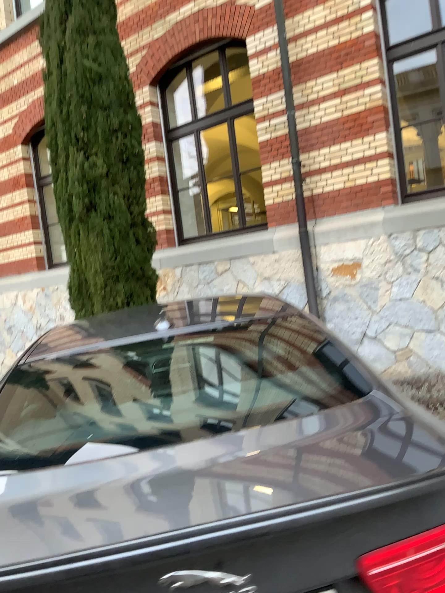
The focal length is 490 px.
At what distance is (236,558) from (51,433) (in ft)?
2.56

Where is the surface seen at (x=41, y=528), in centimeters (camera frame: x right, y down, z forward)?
(-36, 47, 98)

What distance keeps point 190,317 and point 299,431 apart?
757 millimetres

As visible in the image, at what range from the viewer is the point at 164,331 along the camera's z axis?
73.3 inches

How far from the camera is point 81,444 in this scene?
1315 millimetres

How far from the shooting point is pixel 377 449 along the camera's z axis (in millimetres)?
1136

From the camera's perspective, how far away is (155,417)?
1.40 m

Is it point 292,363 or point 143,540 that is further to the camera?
point 292,363

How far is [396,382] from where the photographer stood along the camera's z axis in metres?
4.32

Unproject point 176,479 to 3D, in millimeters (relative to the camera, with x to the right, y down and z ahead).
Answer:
(-99, 415, 1080)

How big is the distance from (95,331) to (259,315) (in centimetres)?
66

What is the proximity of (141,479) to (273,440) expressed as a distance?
1.06ft

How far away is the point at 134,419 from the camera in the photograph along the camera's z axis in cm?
143

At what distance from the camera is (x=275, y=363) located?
1.73m

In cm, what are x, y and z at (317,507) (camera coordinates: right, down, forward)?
(18, 40, 90)

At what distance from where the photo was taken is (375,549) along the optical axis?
0.94 meters

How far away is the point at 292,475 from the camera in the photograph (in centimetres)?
104

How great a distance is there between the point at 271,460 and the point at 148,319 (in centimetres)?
100

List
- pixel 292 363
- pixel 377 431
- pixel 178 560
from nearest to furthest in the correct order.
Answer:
pixel 178 560 → pixel 377 431 → pixel 292 363

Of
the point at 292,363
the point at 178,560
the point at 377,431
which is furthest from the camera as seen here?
the point at 292,363

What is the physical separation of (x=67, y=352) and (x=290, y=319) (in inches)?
33.2
